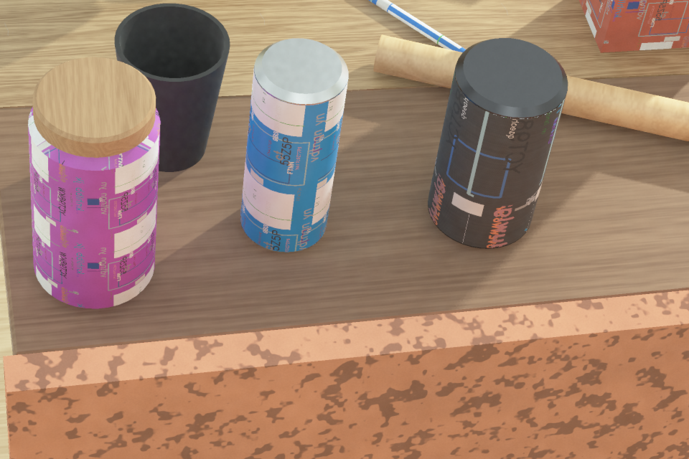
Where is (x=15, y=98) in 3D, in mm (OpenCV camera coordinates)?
(-210, -84, 1140)

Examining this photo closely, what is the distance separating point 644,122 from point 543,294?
0.517 ft

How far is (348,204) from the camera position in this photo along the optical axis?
1.112 metres

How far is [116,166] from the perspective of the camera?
3.099ft

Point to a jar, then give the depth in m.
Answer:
(94, 181), 0.948 m

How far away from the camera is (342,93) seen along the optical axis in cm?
99.4

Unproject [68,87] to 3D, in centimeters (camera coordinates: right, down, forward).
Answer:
(-14.7, -7.6, 95.2)

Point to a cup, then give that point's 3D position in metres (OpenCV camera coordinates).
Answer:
(177,54), at (-0.104, -0.109, 1.108)

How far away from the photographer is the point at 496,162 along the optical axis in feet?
3.401

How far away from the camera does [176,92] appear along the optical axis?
1.050 meters

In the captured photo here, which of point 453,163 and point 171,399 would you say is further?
point 453,163

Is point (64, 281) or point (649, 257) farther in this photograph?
point (649, 257)

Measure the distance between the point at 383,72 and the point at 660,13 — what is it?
19.5 centimetres

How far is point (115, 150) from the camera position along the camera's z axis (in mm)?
939

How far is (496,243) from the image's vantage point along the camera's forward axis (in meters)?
1.091

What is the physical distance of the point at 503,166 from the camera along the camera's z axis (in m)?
1.039

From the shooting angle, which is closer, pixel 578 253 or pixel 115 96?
pixel 115 96

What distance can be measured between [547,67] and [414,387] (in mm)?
267

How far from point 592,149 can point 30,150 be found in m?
0.389
